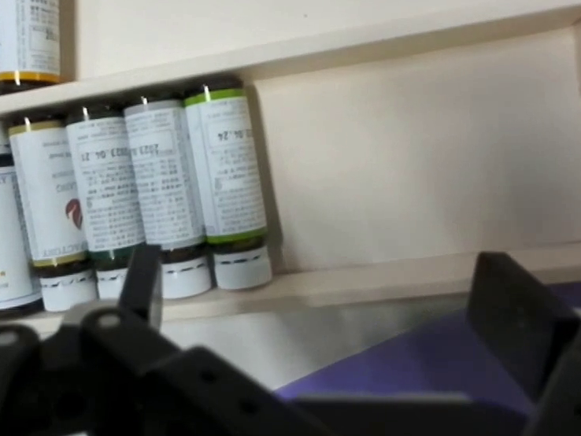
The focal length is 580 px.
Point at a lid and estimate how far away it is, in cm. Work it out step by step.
Location: (242, 269)
Edges: (215, 273), (270, 265)
Apparent size = sqrt((270 - 215)^2 + (273 - 265)^2) = 56 px
Real size ≈ 2.2 cm
Depth = focal length * real size / apparent size = 580 * 2.2 / 56 = 22.8 cm
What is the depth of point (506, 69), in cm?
21.7
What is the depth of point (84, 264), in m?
0.23
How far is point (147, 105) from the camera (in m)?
0.22
